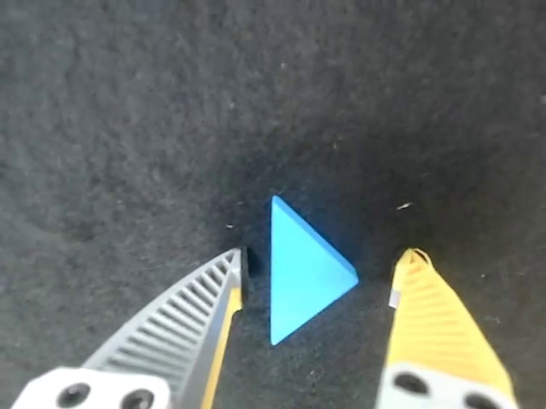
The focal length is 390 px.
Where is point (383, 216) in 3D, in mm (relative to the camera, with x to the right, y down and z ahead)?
(31, 5, 102)

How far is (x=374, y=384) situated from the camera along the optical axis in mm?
129

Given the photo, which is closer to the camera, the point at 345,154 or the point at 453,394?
the point at 453,394

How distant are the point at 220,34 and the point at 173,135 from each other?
0.082ft

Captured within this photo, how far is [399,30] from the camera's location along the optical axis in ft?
0.27

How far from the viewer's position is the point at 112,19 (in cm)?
8.1

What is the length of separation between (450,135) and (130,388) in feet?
0.29

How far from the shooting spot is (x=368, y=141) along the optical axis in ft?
0.31

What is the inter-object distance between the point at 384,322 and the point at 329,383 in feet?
0.10

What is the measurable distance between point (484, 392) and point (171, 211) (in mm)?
77

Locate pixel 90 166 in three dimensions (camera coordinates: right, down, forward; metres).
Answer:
(-0.042, -0.008, 0.095)

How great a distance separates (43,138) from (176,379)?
2.46 inches

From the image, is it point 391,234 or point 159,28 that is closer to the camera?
point 159,28

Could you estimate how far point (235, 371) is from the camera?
12.5cm

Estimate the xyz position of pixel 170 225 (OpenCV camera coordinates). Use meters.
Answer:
(-0.025, 0.007, 0.102)

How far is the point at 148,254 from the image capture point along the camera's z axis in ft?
0.35

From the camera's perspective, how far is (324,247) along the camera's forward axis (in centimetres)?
10.5

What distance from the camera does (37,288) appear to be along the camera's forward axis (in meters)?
0.11

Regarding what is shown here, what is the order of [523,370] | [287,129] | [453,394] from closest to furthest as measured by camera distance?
[453,394]
[287,129]
[523,370]

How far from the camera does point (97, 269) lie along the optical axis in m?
0.11

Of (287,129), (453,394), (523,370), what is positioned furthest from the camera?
(523,370)

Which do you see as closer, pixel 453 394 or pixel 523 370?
pixel 453 394

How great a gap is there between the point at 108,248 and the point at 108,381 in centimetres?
4.1
